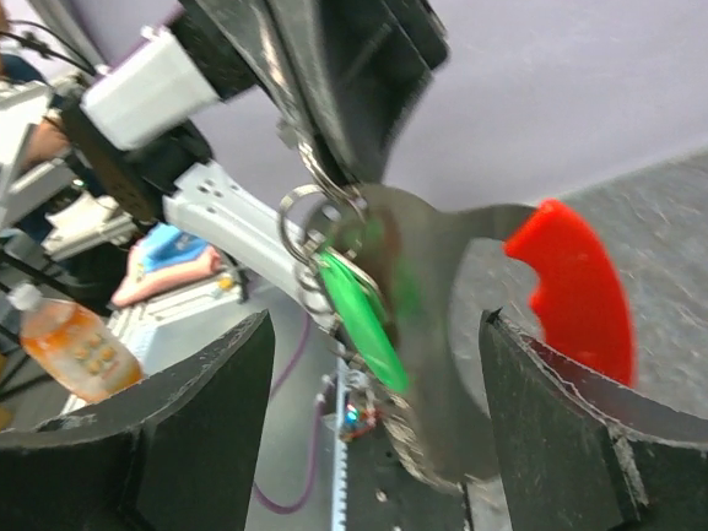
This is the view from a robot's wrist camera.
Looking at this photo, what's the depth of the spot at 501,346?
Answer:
12.2 cm.
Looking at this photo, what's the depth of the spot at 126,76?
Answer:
40.2 cm.
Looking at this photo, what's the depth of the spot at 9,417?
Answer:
238.3 cm.
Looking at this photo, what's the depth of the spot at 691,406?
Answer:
43.3 cm.
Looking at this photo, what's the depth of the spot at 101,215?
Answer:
128.8 cm.
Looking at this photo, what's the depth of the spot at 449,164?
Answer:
76.7 cm.
